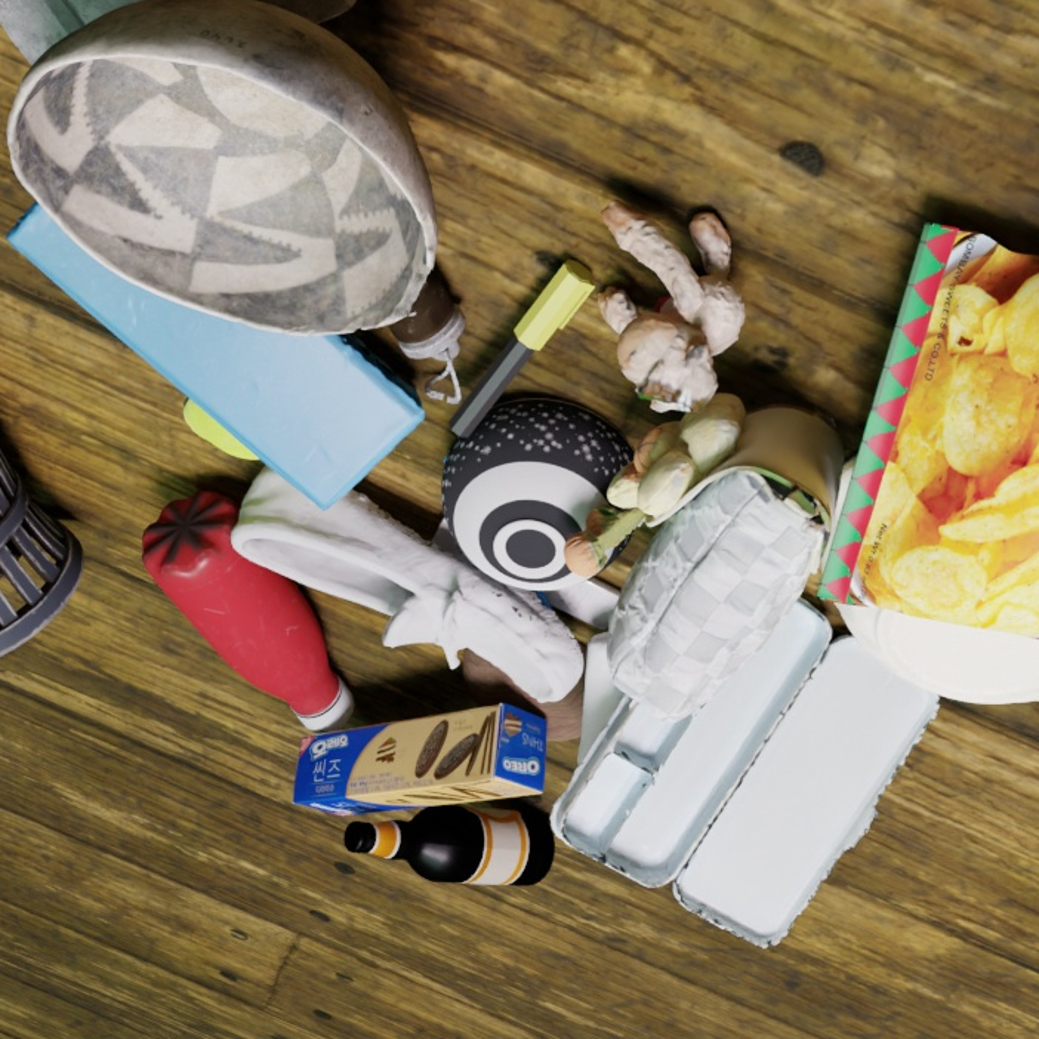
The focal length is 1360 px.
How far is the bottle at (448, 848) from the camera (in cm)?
105.2
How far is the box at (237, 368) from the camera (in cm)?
76.2
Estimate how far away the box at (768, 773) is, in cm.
84.7
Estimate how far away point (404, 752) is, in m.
0.960
